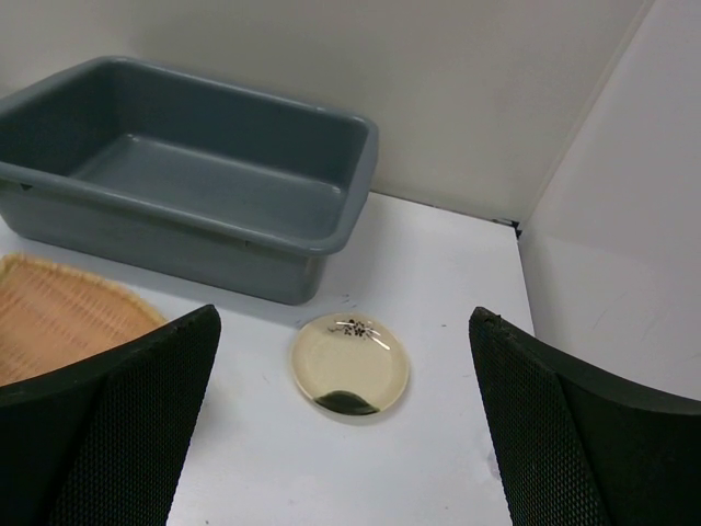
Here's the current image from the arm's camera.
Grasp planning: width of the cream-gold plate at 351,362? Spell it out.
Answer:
Fifteen centimetres
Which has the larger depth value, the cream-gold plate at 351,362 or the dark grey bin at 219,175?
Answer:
The dark grey bin
